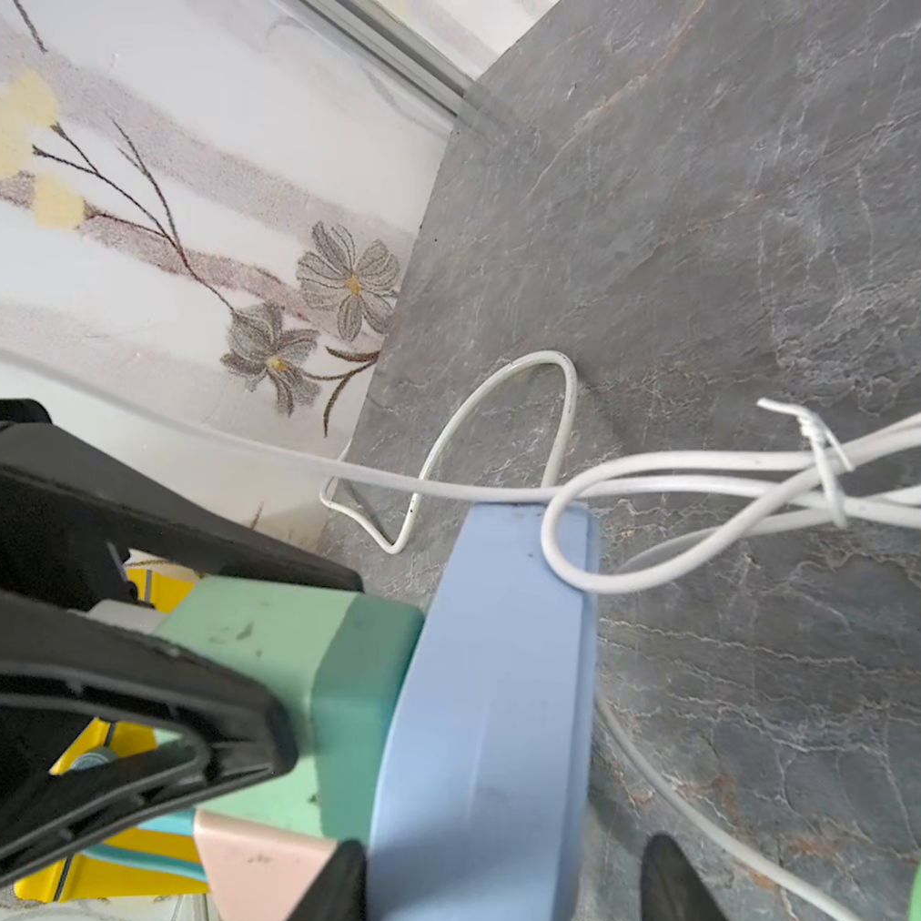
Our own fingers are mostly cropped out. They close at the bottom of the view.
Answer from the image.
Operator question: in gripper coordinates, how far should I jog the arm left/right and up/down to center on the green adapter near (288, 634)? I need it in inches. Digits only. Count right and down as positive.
(-1.4, -1.1)
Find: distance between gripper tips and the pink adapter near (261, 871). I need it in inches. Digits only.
1.8
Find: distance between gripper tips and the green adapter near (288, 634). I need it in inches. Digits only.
1.9
